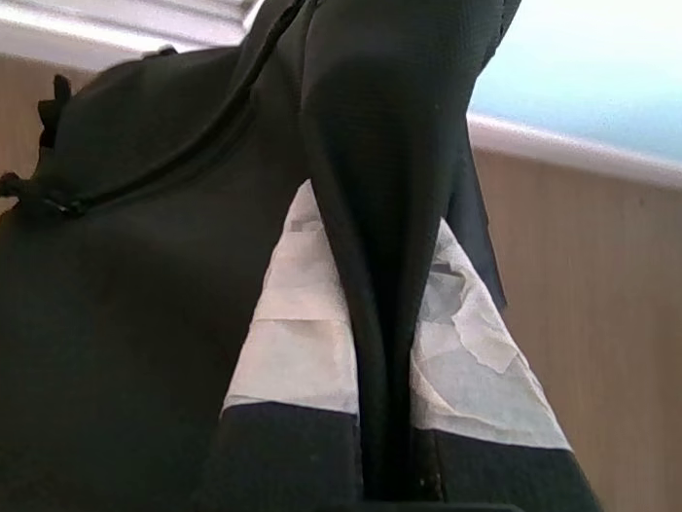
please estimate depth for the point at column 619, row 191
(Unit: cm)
108.9 cm
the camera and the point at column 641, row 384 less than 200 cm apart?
Yes
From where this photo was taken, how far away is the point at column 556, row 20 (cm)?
62.1 cm
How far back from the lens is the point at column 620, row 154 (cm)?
98.4 cm
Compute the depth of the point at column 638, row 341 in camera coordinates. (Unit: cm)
105.8 cm
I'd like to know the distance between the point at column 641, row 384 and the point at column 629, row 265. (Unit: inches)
7.7 in
